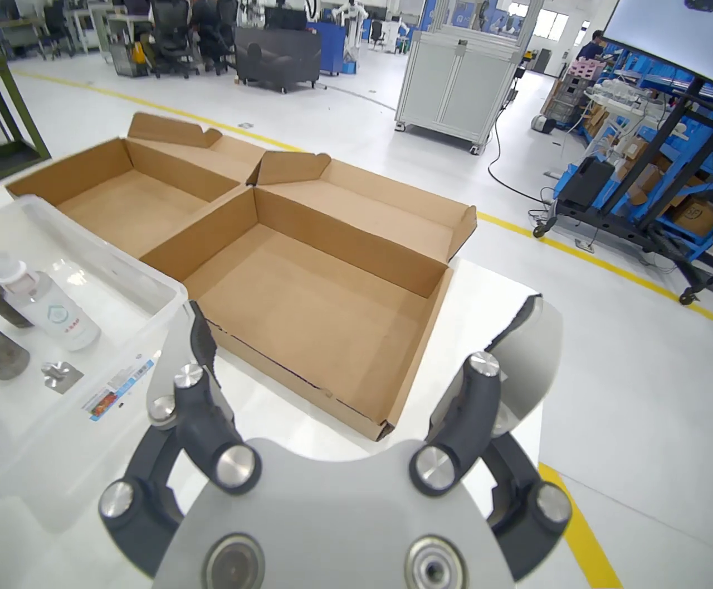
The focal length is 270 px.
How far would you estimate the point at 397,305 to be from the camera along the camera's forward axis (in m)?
0.370

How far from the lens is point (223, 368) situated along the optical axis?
29.1cm

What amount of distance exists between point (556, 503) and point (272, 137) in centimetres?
248.2

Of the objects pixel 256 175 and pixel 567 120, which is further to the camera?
pixel 567 120

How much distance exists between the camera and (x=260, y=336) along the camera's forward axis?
12.52 inches

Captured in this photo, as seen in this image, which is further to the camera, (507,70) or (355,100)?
(355,100)

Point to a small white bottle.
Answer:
(50, 315)

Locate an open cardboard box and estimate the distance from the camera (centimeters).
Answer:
(313, 313), 34.8 centimeters

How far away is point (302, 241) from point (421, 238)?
18.9 cm

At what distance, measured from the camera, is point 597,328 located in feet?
3.837

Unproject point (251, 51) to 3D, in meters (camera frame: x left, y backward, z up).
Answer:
(1.061, -2.851, 2.556)

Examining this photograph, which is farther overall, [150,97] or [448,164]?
[150,97]

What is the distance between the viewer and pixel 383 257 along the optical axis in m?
0.377

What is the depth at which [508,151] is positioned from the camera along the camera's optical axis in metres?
2.557

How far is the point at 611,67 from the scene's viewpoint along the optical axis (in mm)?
2881

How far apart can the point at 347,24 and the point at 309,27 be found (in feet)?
3.246

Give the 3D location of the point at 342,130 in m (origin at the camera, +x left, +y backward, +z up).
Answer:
(0.044, -2.401, 1.371)

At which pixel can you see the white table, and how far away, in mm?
[491,289], 412 mm

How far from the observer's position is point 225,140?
0.662 m

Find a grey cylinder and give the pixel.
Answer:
[8,357]

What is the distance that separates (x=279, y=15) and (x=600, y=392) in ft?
13.416

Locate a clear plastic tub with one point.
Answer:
(111,261)
